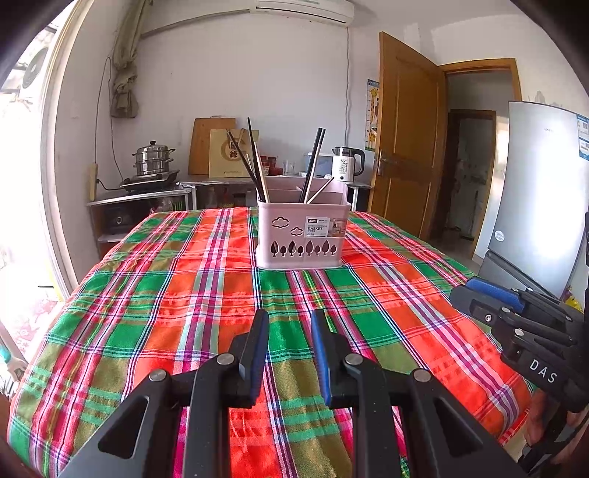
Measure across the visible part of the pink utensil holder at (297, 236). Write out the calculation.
True size ≈ 14.0 cm
Opposite edges: (258, 222), (346, 226)
Size in pixels = √((346 - 258)² + (226 - 222)²) = 88 px
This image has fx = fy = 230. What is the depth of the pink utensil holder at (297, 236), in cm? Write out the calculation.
Depth = focal length · true size / size in pixels = 230 · 14.0 / 88 = 36.6 cm
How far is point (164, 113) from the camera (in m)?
1.23
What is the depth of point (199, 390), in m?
0.06
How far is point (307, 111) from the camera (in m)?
1.49
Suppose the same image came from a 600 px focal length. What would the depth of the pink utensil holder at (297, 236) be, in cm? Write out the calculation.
Depth = focal length · true size / size in pixels = 600 · 14.0 / 88 = 95.5 cm
